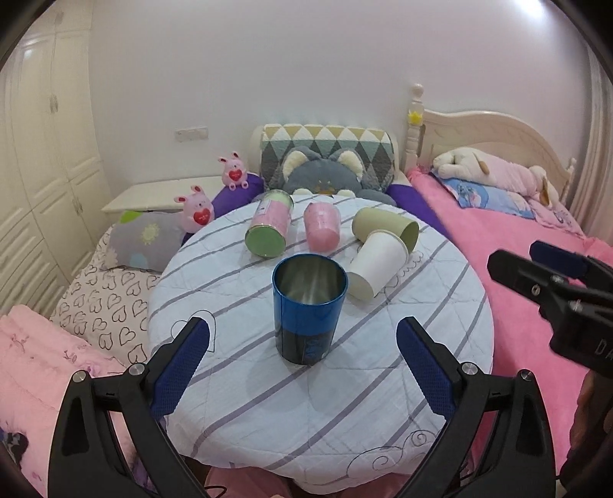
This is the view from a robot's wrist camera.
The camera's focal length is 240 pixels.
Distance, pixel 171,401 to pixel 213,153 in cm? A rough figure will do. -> ~147 cm
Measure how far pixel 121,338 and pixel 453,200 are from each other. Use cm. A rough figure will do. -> ~151 cm
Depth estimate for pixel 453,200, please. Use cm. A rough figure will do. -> ~91 cm
